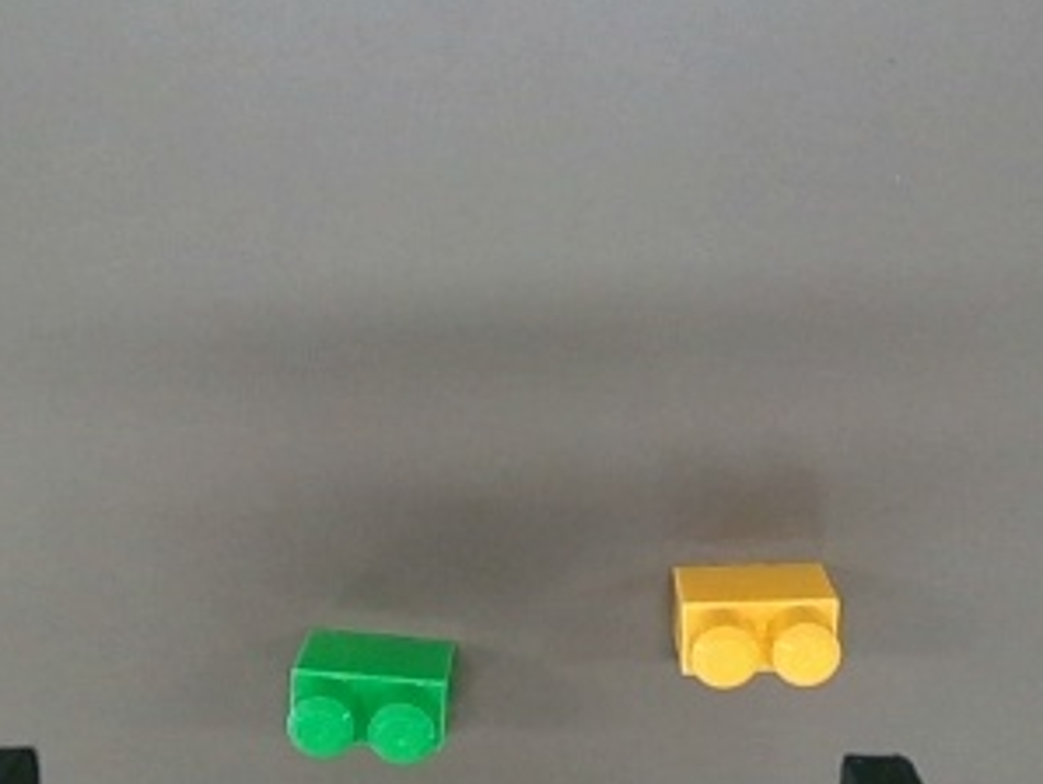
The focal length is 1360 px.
would the green brick be more than 10 centimeters across
No

Range to the green brick? Reply in plain English.
Looks like 53.6 centimeters.

